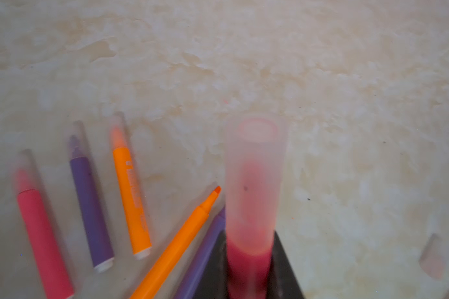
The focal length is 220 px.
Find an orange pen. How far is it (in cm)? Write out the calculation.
Pixel: (123, 161)
Edge pixels: (114, 115), (143, 257)
Span in pixels = sqrt((143 - 114)**2 + (257 - 115)**2) = 145 px
Actual span ~ 14.0 cm
Depth = focal length * actual span / span in pixels = 220 * 14.0 / 145 = 21.2 cm
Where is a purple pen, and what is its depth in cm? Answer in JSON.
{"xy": [101, 251], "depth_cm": 18.4}
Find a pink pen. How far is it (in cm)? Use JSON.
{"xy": [246, 235], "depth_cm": 6.3}
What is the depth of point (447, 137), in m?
0.30
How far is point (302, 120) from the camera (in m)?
0.28
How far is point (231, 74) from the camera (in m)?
0.29
